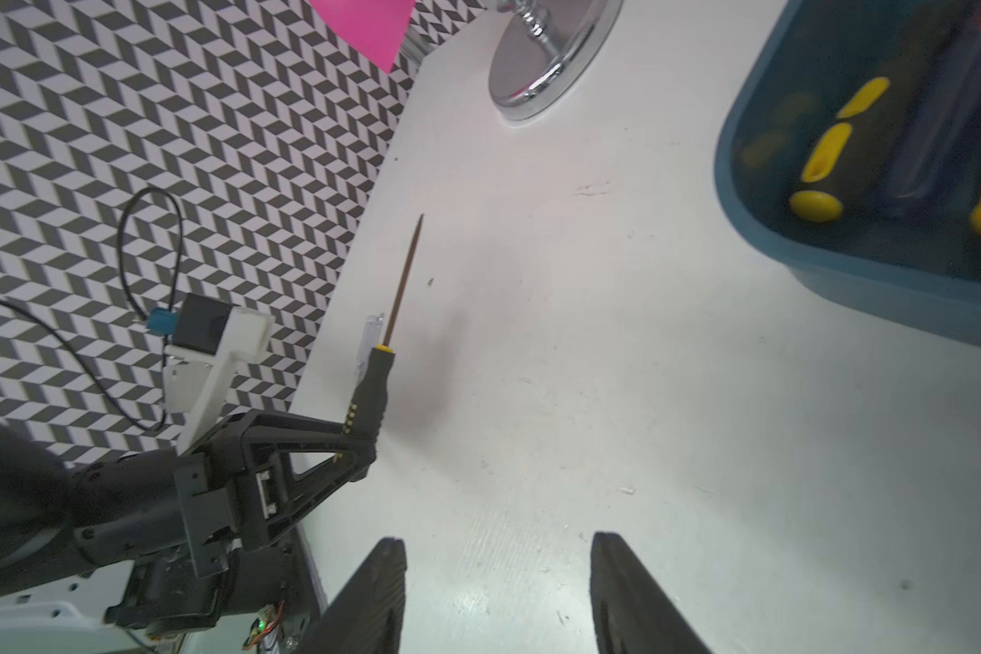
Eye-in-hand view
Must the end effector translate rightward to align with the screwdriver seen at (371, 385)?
No
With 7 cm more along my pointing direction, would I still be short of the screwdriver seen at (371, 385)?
Yes
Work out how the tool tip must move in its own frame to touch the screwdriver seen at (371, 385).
Left by 7.8 cm; down by 6.8 cm; forward by 16.7 cm
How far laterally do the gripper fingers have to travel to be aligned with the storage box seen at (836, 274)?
Right by 9.3 cm
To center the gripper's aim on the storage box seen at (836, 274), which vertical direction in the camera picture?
Up
